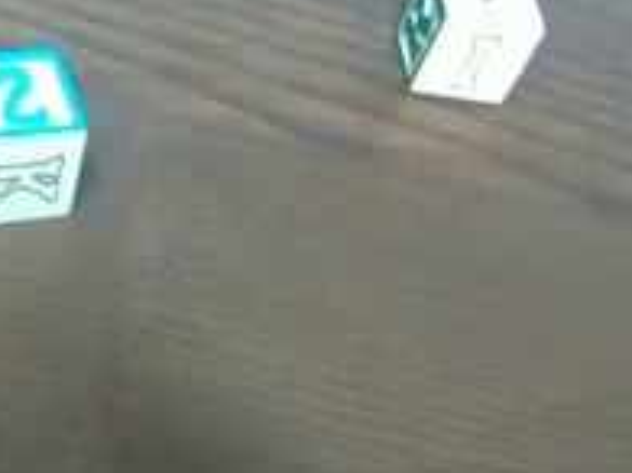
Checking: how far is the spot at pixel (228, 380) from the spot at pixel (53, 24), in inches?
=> 5.1
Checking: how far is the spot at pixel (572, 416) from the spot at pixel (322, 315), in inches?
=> 2.6
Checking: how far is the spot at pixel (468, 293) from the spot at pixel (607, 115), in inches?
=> 4.1
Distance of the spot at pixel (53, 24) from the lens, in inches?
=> 12.3
